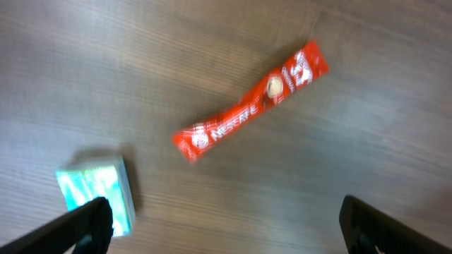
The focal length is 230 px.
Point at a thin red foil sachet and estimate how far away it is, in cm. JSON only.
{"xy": [305, 67], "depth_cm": 20.3}
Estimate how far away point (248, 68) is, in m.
0.207
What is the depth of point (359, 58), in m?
0.218
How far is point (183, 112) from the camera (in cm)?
21.4
